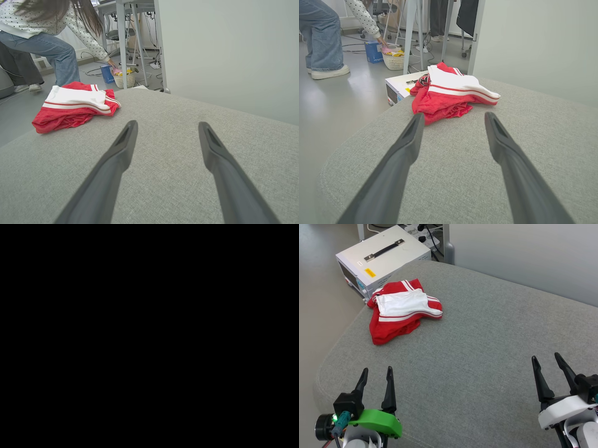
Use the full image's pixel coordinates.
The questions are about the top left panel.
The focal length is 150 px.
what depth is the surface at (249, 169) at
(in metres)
0.198
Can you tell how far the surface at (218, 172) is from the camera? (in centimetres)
7.2
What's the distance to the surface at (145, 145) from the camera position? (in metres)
0.277
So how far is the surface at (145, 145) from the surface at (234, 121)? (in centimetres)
18.7
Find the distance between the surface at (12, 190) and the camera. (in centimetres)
25.9
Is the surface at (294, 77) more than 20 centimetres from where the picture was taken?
Yes
